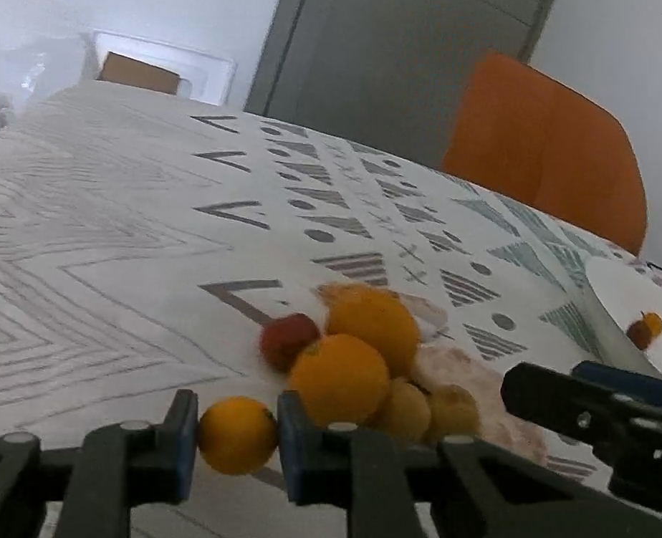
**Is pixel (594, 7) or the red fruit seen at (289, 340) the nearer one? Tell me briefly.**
the red fruit seen at (289, 340)

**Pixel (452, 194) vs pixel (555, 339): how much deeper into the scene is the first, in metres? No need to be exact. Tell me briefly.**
Around 0.17 m, I think.

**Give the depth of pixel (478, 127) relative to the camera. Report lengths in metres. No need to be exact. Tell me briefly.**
Roughly 0.77 m.

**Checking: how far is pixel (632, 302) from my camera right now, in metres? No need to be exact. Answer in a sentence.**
That's 0.43 m.

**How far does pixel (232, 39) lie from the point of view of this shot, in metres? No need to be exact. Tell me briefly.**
1.57 m, roughly.

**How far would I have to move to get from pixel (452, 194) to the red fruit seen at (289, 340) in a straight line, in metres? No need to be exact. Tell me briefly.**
Just about 0.35 m.

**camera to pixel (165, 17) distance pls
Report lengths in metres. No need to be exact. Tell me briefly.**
1.49 m, roughly.

